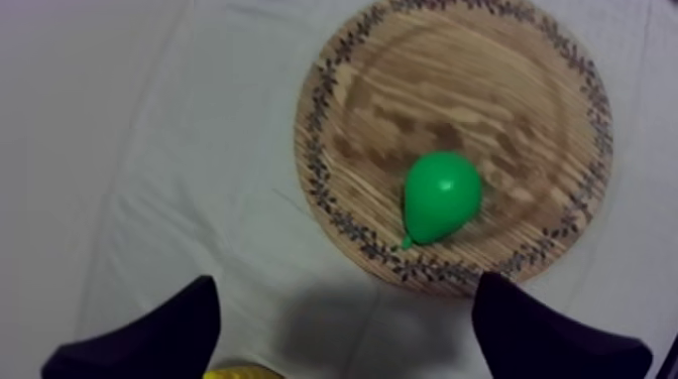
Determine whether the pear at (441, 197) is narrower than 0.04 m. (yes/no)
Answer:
No
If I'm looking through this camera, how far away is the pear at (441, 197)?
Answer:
33.0 cm
